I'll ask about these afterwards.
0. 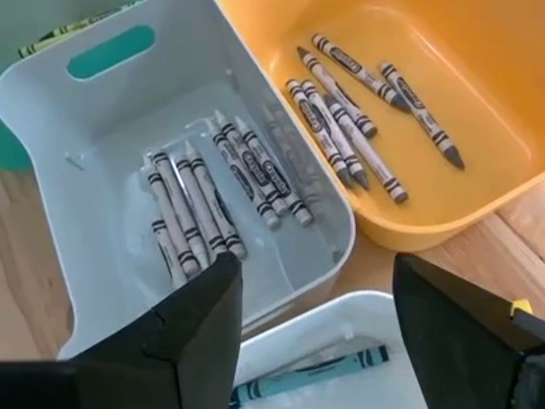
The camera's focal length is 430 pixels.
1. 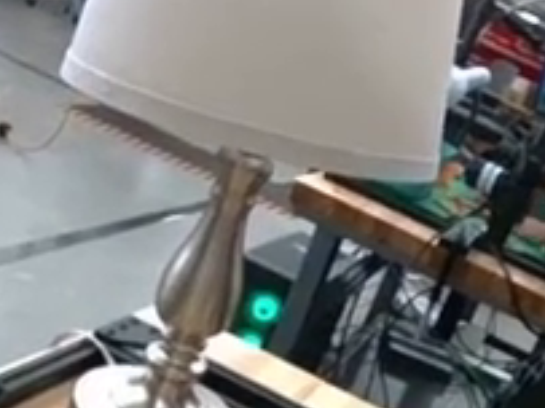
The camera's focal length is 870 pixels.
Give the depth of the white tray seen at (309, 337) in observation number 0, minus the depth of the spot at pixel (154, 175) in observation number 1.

-4.520m.

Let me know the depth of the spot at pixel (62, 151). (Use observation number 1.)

4.543m.

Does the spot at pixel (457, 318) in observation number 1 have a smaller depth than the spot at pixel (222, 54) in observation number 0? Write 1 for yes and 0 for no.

0

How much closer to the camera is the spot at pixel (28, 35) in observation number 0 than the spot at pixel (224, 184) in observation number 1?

0.284m.

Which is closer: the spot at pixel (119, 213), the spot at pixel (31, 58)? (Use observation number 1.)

The spot at pixel (119, 213).

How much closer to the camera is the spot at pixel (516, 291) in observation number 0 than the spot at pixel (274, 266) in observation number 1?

2.149m.

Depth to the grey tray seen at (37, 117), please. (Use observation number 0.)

0.265m.

